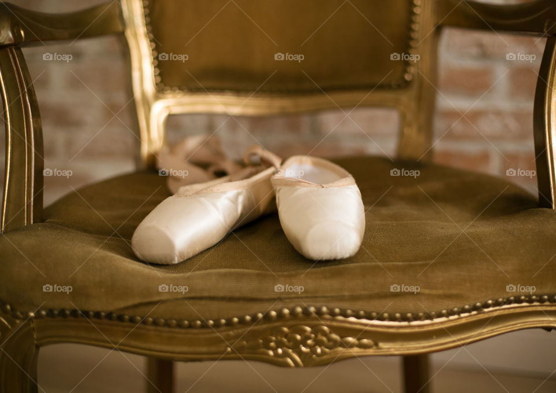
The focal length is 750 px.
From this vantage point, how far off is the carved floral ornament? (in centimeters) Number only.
79.1

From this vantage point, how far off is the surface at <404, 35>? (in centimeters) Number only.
117.8

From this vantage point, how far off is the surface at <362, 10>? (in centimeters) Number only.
118.5

